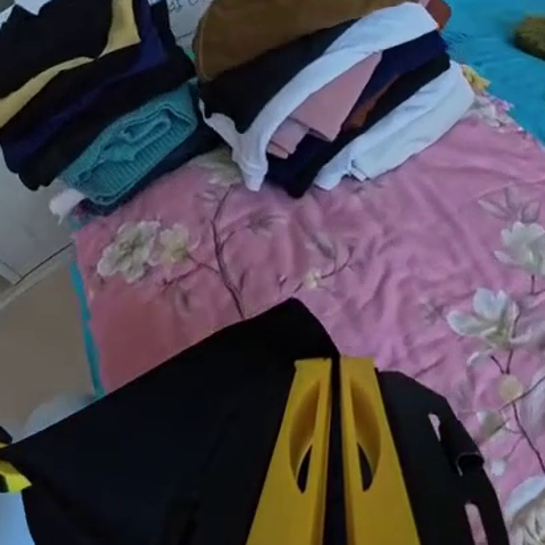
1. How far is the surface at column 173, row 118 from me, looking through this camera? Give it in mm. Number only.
574
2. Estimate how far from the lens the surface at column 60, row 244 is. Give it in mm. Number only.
1359
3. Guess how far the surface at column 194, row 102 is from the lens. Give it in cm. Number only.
57.3
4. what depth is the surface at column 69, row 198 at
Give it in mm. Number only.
616
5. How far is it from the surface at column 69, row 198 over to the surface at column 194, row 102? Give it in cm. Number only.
26.5
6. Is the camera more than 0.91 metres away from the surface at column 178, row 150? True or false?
False
